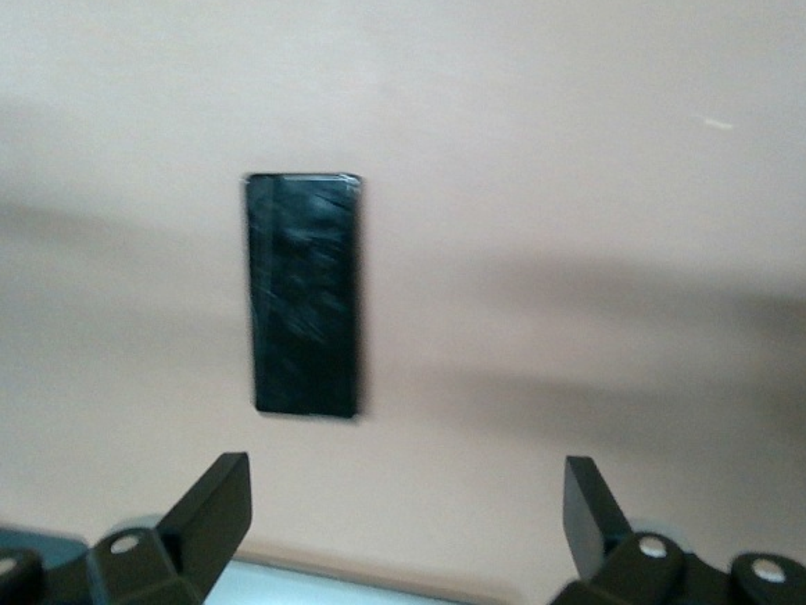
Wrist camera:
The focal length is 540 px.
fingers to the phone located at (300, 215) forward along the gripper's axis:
7.0 inches
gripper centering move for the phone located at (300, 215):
left: 3.1 inches, up: 3.0 inches
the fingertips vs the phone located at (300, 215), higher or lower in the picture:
lower
